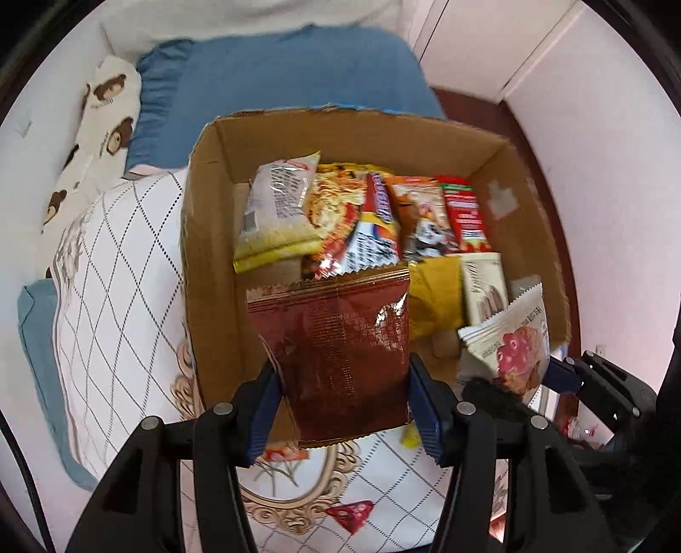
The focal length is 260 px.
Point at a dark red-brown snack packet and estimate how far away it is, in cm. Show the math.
Position in the image: (334, 337)
Endpoints: (276, 369), (407, 346)
Apparent span = √((407 - 276)² + (369 - 346)²) = 133 px
Actual span ≈ 5.5 cm
Distance from the camera = focal length · actual span / apparent span = 260 · 5.5 / 133 = 10.8 cm
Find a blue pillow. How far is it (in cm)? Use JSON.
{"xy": [322, 72], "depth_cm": 74.5}
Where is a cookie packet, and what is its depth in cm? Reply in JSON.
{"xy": [511, 342], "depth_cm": 12.0}
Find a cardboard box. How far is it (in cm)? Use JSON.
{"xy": [410, 144], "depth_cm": 25.0}
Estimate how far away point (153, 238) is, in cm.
24.7
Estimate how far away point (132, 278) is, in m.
0.241
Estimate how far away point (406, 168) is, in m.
0.293
